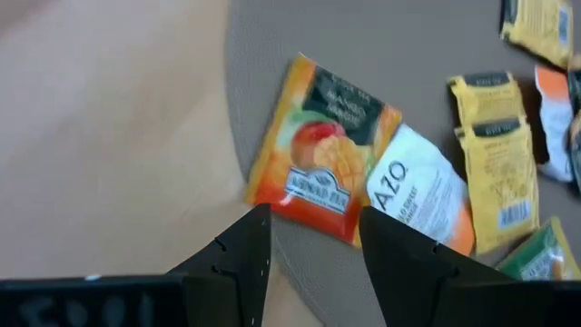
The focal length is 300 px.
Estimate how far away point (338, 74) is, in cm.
15.6
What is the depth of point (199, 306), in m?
0.042
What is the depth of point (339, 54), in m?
0.158
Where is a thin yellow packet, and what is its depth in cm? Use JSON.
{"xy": [495, 141], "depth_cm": 17.8}
